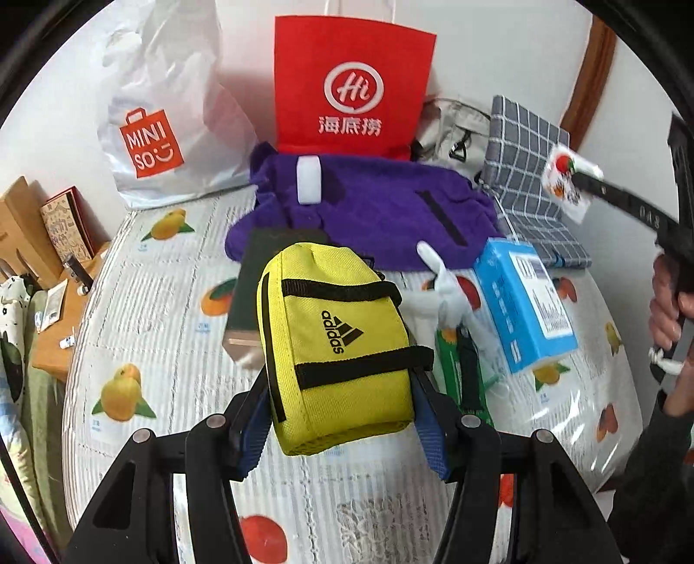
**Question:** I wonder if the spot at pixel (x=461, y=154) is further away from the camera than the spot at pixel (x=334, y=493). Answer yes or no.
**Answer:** yes

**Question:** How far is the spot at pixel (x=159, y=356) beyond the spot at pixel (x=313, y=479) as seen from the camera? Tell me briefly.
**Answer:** 0.037 meters farther.

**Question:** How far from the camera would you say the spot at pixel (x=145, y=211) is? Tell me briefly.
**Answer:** Estimated at 0.332 meters.

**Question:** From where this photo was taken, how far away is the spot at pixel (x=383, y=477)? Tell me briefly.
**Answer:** Maybe 0.190 meters.

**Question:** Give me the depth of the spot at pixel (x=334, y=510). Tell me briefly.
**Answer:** Approximately 0.171 meters.

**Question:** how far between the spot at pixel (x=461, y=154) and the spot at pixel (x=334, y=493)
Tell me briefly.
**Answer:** About 0.523 meters.

